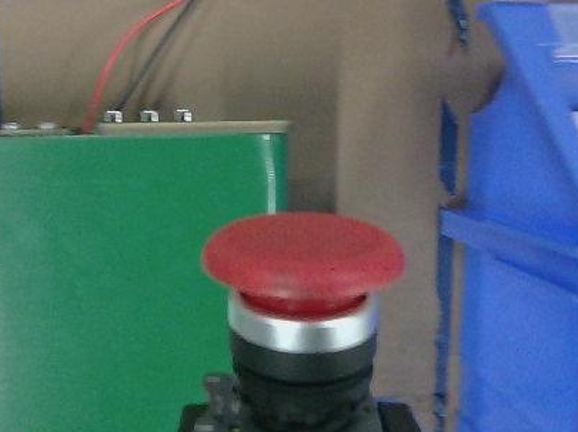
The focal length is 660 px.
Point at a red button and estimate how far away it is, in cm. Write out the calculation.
Location: (304, 265)
Opposite edges: (204, 265), (403, 265)
Span in pixels = 403 - 204 = 199 px
Real span ≈ 4.1 cm
Depth = focal length × real span / span in pixels = 660 × 4.1 / 199 = 13.6 cm
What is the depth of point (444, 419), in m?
0.384
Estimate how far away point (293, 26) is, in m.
0.342
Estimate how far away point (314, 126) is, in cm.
35.1
